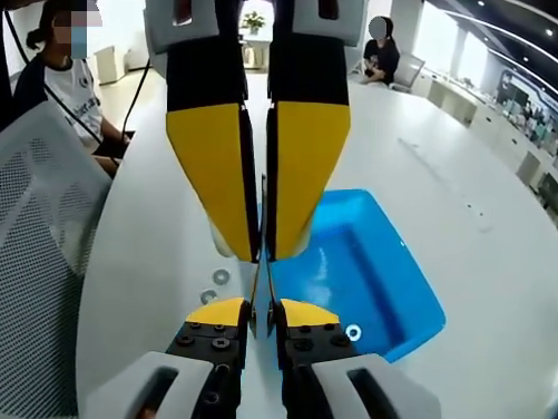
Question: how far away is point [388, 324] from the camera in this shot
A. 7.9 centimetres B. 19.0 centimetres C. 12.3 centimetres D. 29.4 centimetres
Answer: B

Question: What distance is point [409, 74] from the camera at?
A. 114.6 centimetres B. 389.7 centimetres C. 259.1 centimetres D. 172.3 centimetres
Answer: D

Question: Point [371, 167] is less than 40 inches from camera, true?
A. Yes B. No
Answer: A

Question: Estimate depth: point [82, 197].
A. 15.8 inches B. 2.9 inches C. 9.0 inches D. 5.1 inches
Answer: C

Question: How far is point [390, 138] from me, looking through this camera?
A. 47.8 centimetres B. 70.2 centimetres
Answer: A

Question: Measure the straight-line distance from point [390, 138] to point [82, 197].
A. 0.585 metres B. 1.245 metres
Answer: A

